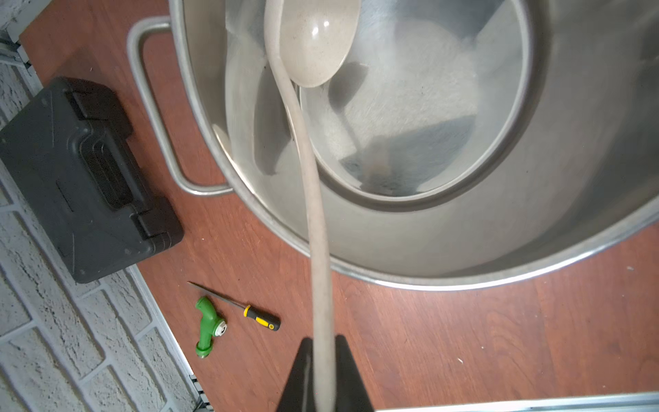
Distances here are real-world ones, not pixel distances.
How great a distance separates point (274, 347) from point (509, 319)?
342 millimetres

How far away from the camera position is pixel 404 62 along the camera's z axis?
0.241 m

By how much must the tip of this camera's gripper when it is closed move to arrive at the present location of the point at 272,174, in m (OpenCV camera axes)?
(-0.039, -0.076, 0.075)

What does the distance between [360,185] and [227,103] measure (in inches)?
6.83

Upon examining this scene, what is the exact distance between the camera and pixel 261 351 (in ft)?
1.291

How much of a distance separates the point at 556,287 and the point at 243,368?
18.72 inches

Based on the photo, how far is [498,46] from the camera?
221 millimetres

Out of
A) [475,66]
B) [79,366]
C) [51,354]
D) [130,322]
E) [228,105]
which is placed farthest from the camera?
[130,322]

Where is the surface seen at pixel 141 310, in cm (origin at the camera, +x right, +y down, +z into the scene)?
(-36.9, 18.6, 46.5)

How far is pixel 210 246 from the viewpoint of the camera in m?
0.362

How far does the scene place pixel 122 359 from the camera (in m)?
0.413

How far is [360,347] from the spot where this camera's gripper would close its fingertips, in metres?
0.295

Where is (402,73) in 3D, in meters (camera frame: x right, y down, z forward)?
(0.082, -0.136, 0.244)

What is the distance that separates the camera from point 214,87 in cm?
14.3

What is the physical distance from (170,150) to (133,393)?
19.83 inches

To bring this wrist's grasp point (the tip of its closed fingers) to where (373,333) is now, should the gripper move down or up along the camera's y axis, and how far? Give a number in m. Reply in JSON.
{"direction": "down", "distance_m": 0.116}

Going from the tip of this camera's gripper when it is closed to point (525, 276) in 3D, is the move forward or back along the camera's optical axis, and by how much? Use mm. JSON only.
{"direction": "forward", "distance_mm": 20}

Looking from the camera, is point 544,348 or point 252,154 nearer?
point 252,154

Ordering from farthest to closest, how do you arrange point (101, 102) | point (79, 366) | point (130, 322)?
point (130, 322) > point (79, 366) > point (101, 102)

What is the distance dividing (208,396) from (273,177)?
0.498 metres

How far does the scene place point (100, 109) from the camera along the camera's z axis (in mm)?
300

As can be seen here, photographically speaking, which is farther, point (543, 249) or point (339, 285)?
point (339, 285)

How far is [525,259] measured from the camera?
120 mm

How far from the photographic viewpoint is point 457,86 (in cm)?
23.6

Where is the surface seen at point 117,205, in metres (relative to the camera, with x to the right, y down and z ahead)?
(-0.285, -0.008, 0.317)

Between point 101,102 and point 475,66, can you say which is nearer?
point 475,66

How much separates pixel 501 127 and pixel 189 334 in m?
0.547
